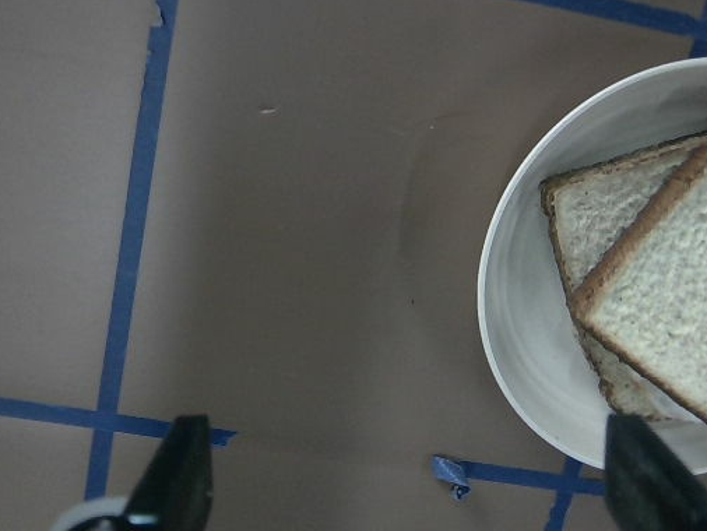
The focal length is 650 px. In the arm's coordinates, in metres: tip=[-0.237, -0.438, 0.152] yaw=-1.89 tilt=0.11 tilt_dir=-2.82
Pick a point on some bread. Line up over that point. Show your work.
Bread: at (690, 296)
Spot straight below the gripper: (359, 255)
Gap right in the picture: about 0.144 m
Gap up in the picture: about -0.013 m
Picture right, in the arm's axes = (cos(yaw), sin(yaw)) = (cos(-1.89), sin(-1.89)) = (-0.314, -0.949)
Picture up, in the arm's axes = (-sin(yaw), cos(yaw)) = (0.949, -0.314)
Move = gap right * picture right + gap up * picture up = 0.144 * (-0.314, -0.949) + (-0.013) * (0.949, -0.314) = (-0.058, -0.133) m
New position = tip + move = (-0.237, -0.438) + (-0.058, -0.133) = (-0.295, -0.571) m
Length of the move = sqrt((-0.058)^2 + (-0.133)^2) = 0.145 m
Lined up already (within 0.02 m)? 0.145 >= 0.02, so no
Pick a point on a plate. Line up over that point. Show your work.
Plate: at (669, 101)
Spot straight below the gripper: (359, 255)
Gap right in the picture: about 0.138 m
Gap up in the picture: about 0.071 m
Picture right, in the arm's axes = (cos(yaw), sin(yaw)) = (cos(-1.89), sin(-1.89)) = (-0.314, -0.949)
Picture up, in the arm's axes = (-sin(yaw), cos(yaw)) = (0.949, -0.314)
Move = gap right * picture right + gap up * picture up = 0.138 * (-0.314, -0.949) + 0.071 * (0.949, -0.314) = (0.024, -0.153) m
New position = tip + move = (-0.237, -0.438) + (0.024, -0.153) = (-0.213, -0.591) m
Length of the move = sqrt(0.024^2 + (-0.153)^2) = 0.155 m
Lined up already (within 0.02 m)? 0.155 >= 0.02, so no
